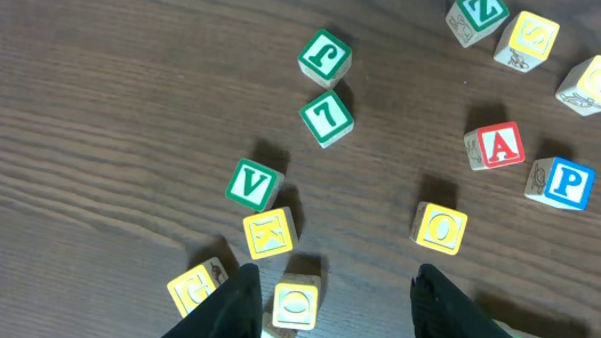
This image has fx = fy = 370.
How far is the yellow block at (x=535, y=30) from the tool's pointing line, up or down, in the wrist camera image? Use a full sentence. The vertical component of the yellow block at (x=535, y=30)'s offset from the gripper axis, in the wrist image, is 3.5cm up.
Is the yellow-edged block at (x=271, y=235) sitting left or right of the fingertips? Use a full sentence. To center on the yellow-edged block at (x=271, y=235), the arm must translate left.
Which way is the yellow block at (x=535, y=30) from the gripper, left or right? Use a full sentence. The side of the gripper that the yellow block at (x=535, y=30) is on is the right.
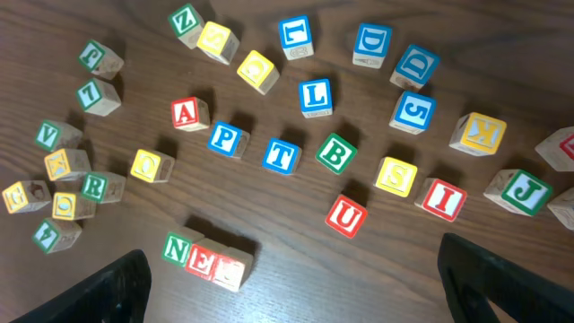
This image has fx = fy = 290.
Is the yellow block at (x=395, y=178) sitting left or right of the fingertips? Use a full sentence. To center on the yellow block at (x=395, y=178), the arm must translate right.
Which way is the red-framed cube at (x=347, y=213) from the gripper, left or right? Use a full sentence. The side of the gripper that the red-framed cube at (x=347, y=213) is on is the right.
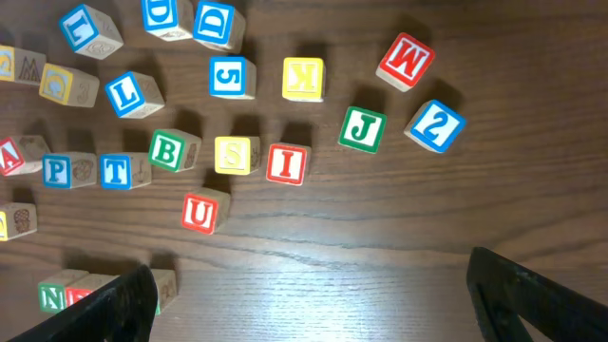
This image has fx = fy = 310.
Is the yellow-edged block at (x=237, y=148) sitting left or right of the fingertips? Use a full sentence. To center on the yellow-edged block at (x=237, y=148), the arm must translate left.
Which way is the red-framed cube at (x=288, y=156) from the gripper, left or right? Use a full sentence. The side of the gripper that the red-framed cube at (x=288, y=156) is on is the left.
